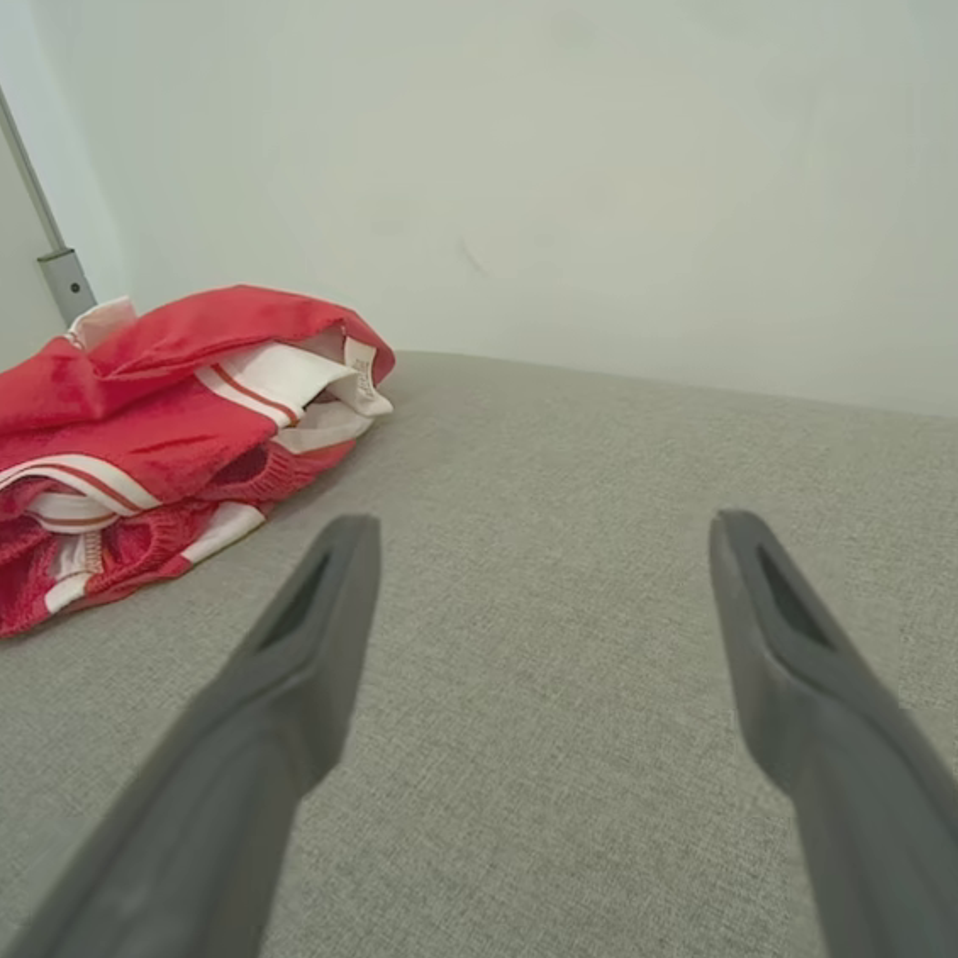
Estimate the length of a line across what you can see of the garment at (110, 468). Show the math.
Physical size ~ 11.4 cm
Edge pixels: (49, 342), (164, 577)
Size in the image = sqrt((164 - 49)**2 + (577 - 342)**2) = 262 px
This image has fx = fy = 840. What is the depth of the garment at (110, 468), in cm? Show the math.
Distance = focal length * physical size / size in the image = 840 * 11.4 / 262 = 36.5 cm
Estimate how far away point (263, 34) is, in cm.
71.9
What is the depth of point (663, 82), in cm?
54.7
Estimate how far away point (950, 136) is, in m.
0.468
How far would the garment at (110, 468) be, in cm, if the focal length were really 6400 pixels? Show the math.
Distance = focal length * physical size / size in the image = 6400 * 11.4 / 262 = 278.5 cm
